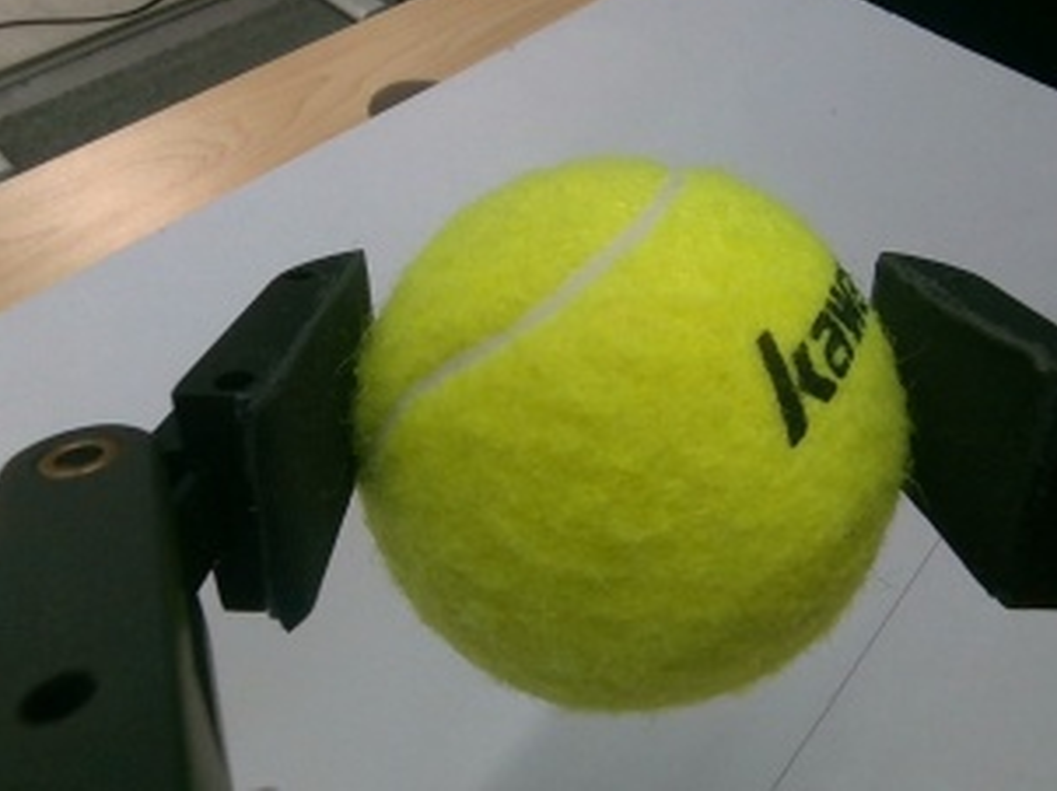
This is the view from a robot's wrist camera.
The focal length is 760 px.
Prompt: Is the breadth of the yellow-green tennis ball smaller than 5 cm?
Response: Nope

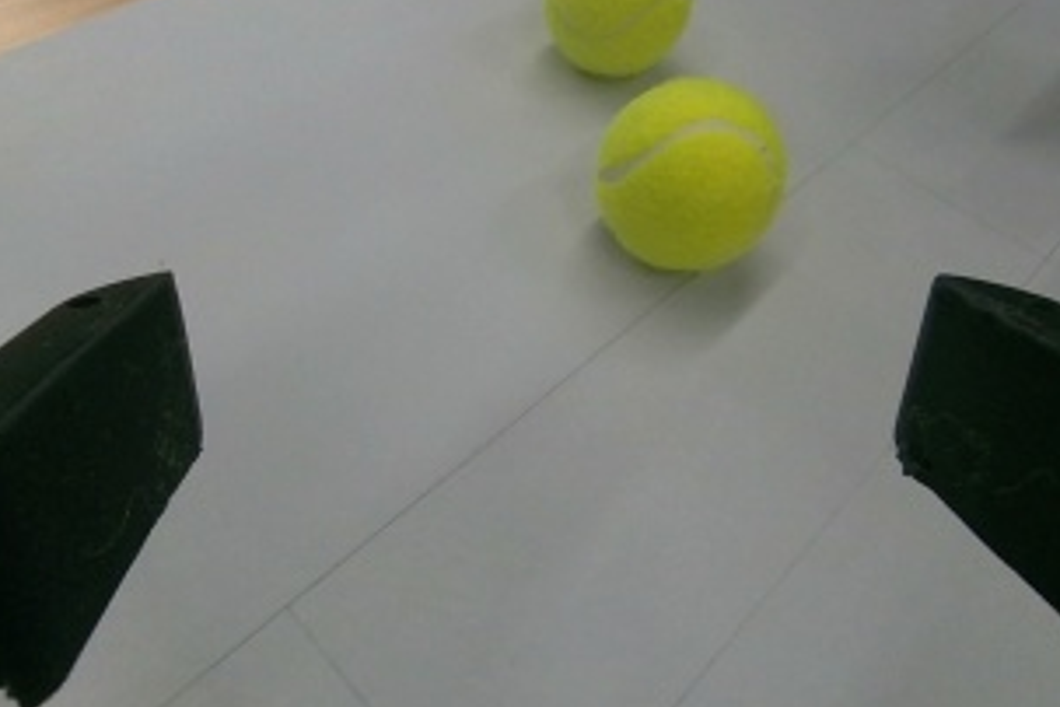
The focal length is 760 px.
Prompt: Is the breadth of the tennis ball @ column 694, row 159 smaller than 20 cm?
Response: Yep

